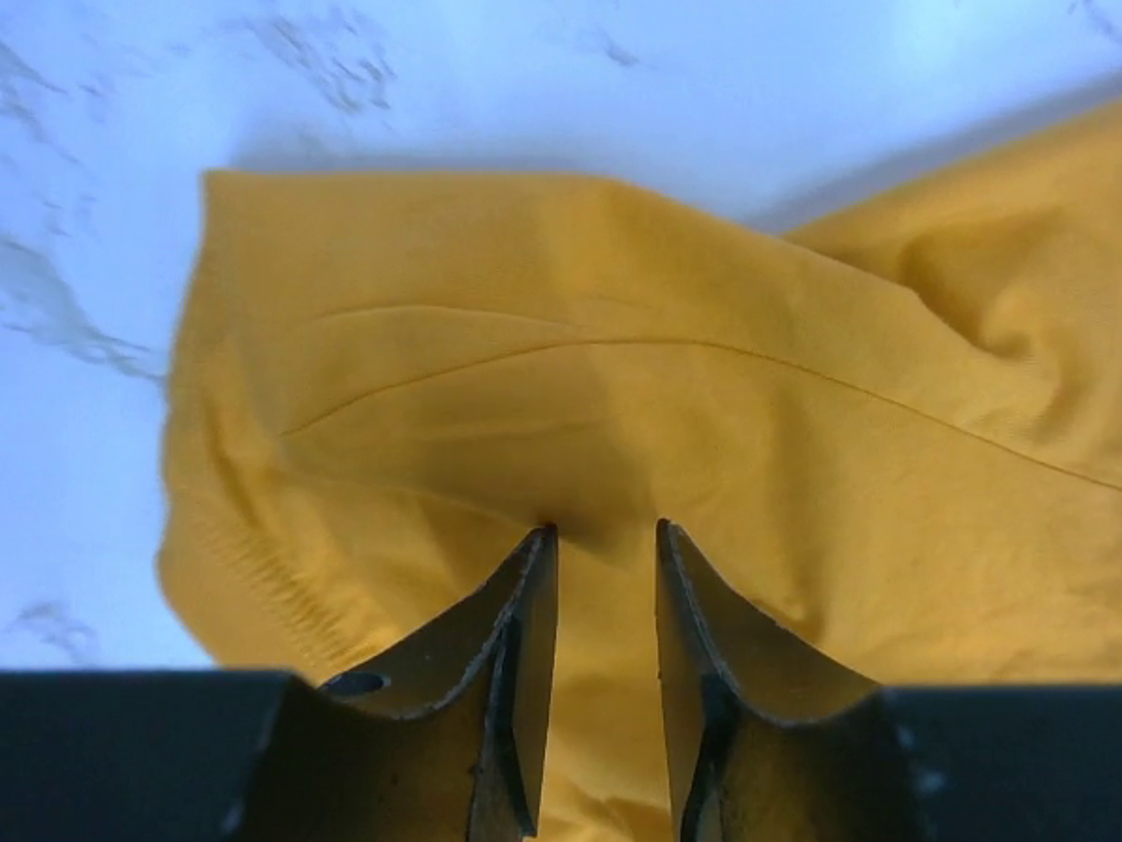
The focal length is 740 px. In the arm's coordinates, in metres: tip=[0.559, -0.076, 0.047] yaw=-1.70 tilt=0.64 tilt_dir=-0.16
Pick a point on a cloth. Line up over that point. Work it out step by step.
Cloth: pixel (916, 408)
Spot straight below the gripper: (603, 513)
Offset right in the image ≈ 0.067 m
Offset up in the image ≈ 0.024 m
Image right, in the arm's axes = (cos(yaw), sin(yaw)) = (cos(-1.70), sin(-1.70)) = (-0.129, -0.992)
Image up, in the arm's axes = (-sin(yaw), cos(yaw)) = (0.992, -0.129)
Move = offset right * image right + offset up * image up = 0.067 * (-0.129, -0.992) + 0.024 * (0.992, -0.129) = (0.015, -0.070) m
Target = tip + move = (0.559, -0.076) + (0.015, -0.070) = (0.574, -0.146) m
Distance to move = sqrt(0.015^2 + (-0.070)^2) = 0.072 m
Lined up before moving (within 0.02 m)? 0.072 >= 0.02, so no
